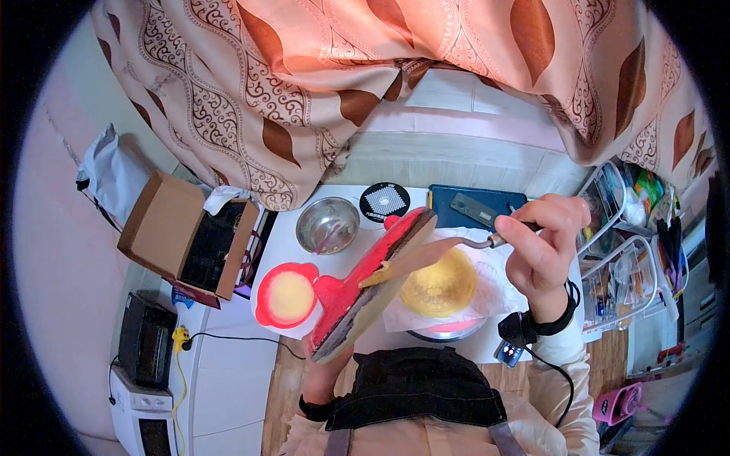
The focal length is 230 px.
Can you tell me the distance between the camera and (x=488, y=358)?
53.5 cm

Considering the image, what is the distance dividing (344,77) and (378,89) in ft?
0.283

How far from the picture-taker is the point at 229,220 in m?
0.775

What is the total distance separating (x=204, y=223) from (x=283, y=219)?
1.137 feet

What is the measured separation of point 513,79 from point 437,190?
51.6cm

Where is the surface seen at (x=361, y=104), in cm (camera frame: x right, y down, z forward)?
(-2.3, -30.9, 52.2)

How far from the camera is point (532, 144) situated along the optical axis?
22.35 inches

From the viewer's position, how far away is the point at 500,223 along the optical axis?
0.462 ft

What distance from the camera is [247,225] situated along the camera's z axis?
741 millimetres

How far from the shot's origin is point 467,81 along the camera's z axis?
1.487 feet

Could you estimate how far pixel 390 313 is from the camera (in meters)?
0.515

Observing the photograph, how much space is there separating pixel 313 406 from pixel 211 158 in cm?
77.3

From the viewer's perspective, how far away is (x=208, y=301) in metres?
0.711

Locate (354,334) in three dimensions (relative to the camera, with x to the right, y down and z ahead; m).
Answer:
(-0.010, 0.067, 0.140)

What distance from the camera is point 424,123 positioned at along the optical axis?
62.0 centimetres

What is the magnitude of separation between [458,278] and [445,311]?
0.080 m

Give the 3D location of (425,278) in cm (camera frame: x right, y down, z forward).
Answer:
(12.5, 11.2, 51.4)
